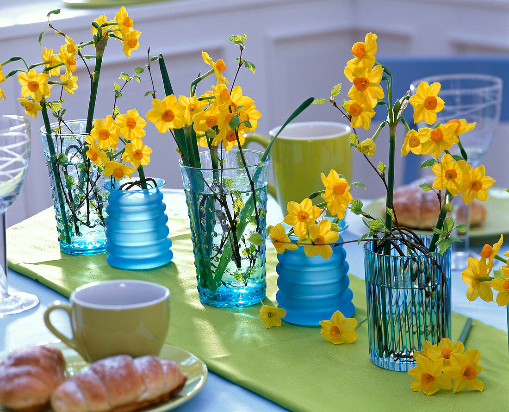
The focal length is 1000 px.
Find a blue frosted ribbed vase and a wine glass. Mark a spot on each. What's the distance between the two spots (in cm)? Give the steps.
Blue frosted ribbed vase: at (313, 284), depth ≈ 95.4 cm
Wine glass: at (476, 140), depth ≈ 116.3 cm
Gap across the image ≈ 25.3 cm
Depth gap = 116.3 - 95.4 = 20.9 cm
Straight-line distance = √(gap across the image² + depth gap²) = √(25.3² + 20.9²) = 32.8 cm
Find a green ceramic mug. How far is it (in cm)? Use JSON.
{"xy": [115, 319], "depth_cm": 76.8}
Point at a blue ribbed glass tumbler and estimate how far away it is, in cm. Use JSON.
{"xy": [406, 303], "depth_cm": 86.4}
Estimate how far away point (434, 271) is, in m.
0.857
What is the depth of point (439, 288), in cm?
86.4
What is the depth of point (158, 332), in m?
0.787
